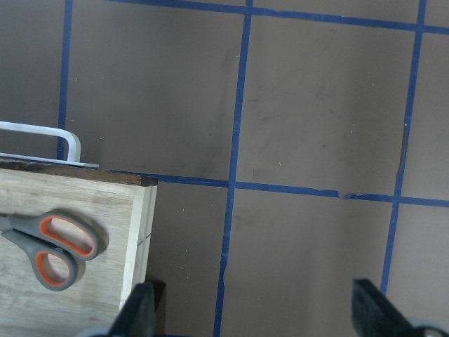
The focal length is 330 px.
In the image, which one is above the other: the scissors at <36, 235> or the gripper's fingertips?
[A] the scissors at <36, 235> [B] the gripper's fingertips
A
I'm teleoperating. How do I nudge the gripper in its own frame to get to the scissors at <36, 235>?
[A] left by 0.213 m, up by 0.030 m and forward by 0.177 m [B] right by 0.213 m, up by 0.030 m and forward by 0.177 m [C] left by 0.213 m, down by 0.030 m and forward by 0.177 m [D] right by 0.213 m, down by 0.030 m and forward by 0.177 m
C
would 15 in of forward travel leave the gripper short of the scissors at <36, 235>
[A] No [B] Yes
A
